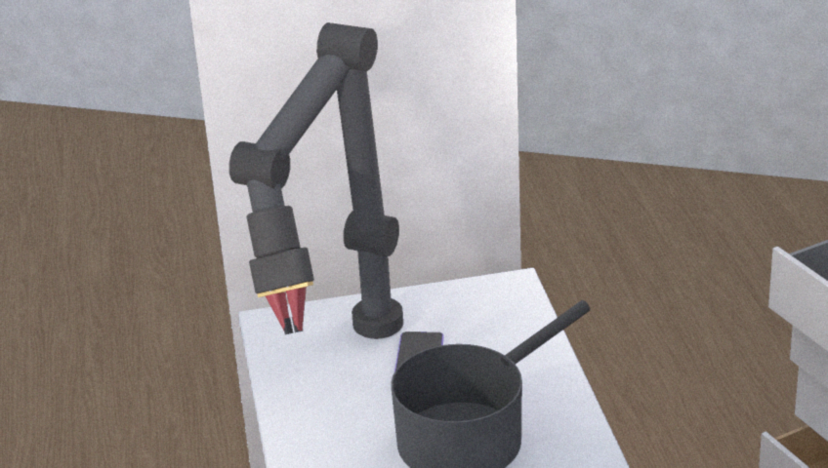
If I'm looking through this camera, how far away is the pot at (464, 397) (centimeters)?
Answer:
267
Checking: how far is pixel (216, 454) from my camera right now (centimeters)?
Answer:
407
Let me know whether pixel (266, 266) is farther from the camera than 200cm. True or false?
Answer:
true
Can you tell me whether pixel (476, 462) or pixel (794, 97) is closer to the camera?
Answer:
pixel (476, 462)
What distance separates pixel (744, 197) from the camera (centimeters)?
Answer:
498
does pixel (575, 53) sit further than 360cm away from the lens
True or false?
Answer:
true
